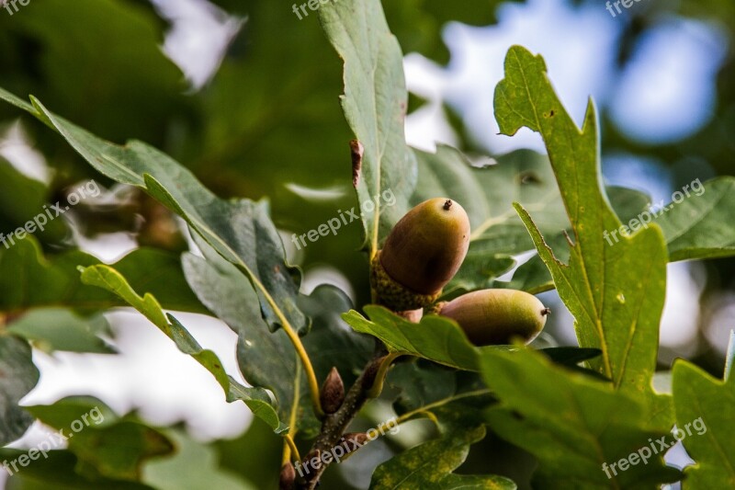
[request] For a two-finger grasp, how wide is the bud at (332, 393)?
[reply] That'd be about 0.5 cm.
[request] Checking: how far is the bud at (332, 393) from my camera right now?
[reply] Somewhere near 27.9 cm.
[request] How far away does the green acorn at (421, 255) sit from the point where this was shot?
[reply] 27.1 cm or so.
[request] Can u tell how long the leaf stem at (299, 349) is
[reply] I make the leaf stem at (299, 349) about 3.6 cm.
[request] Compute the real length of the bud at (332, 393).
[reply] It's 1.0 cm long.
